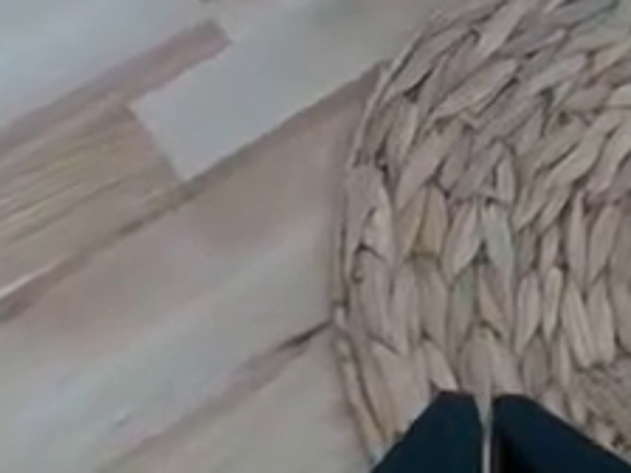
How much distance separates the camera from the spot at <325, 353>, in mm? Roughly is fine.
347
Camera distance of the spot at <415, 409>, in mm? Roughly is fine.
329
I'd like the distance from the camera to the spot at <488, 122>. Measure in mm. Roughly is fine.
374
